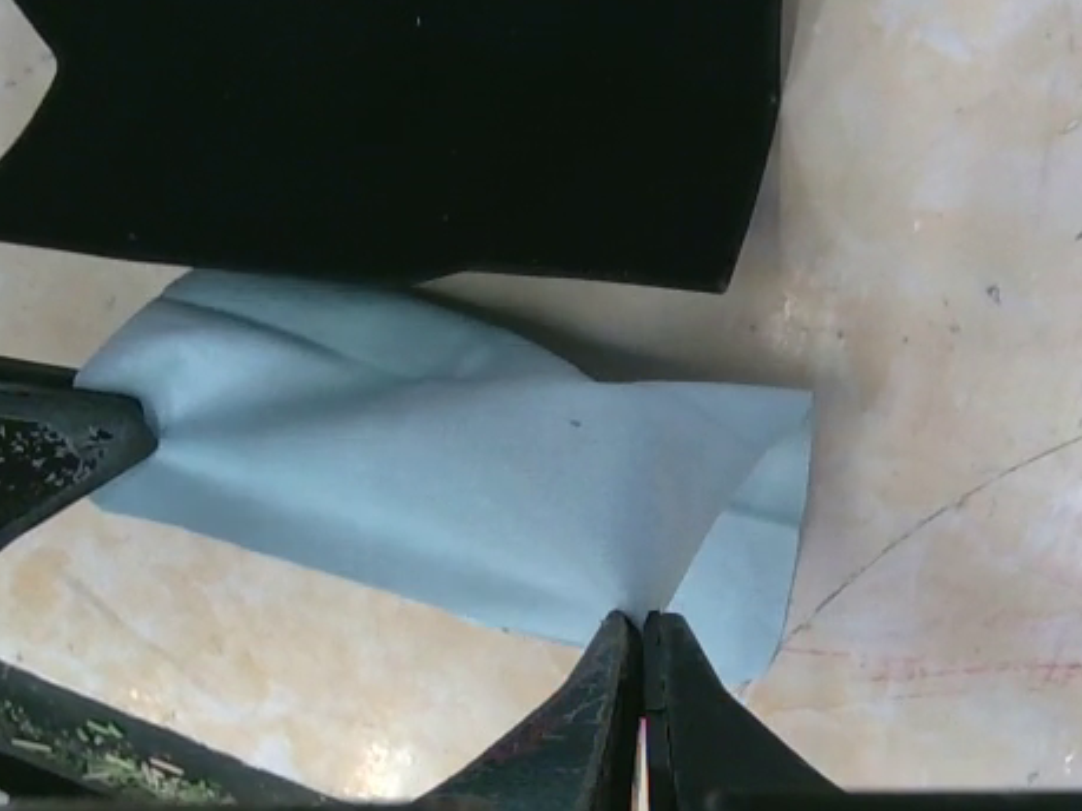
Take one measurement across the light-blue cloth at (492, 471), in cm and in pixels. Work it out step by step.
Actual size ≈ 13.6 cm
Edges: (84, 372), (796, 545)
Size in pixels = √((796 − 84)² + (545 − 372)²) = 733 px
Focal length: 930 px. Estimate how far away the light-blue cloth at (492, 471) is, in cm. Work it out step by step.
Distance = focal length × actual size / size in pixels = 930 × 13.6 / 733 = 17.3 cm
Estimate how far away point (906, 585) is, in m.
0.179
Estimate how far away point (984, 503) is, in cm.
17.1
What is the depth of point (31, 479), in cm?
15.8
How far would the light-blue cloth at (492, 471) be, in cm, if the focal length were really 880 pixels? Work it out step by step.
Distance = focal length × actual size / size in pixels = 880 × 13.6 / 733 = 16.3 cm
